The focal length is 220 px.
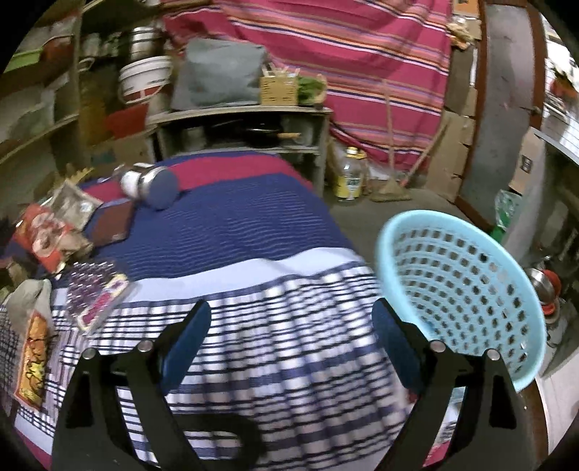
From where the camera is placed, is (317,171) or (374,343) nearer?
(374,343)

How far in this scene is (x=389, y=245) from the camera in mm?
191

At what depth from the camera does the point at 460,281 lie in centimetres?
27.1

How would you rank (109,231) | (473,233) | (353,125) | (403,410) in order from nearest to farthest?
(403,410)
(109,231)
(473,233)
(353,125)

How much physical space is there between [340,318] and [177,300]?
0.424 feet

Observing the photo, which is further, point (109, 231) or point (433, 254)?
point (433, 254)

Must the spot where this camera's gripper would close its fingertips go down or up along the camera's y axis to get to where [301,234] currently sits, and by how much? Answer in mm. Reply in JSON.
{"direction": "up", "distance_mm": 40}

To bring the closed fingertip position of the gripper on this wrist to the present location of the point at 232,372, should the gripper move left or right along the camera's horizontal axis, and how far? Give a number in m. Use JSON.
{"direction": "left", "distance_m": 0.038}

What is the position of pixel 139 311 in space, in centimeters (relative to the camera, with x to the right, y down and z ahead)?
(-12.7, 6.2, 14.9)

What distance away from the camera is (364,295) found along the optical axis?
0.159 metres

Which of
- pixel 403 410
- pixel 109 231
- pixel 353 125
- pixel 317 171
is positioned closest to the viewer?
pixel 403 410

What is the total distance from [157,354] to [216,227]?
183 mm

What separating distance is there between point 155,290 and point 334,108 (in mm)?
1347

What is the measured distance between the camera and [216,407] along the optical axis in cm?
10.1

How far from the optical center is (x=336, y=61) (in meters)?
0.960

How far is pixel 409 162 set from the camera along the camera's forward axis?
138.4 cm

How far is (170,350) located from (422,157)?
1.738 metres

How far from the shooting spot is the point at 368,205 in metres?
1.271

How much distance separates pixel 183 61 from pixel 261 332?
117.3 centimetres

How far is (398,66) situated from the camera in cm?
99.3

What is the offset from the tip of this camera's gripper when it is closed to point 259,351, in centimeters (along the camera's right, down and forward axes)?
(-2.1, 3.7, 0.2)

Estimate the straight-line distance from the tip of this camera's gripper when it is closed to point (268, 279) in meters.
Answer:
0.054

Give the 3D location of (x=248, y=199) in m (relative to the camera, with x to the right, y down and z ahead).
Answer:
(-0.054, -0.049, 0.278)

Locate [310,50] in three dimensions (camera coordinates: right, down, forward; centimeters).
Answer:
(10.9, -103.2, 90.1)

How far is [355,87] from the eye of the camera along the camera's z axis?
42.97 inches

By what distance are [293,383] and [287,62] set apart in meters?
1.334
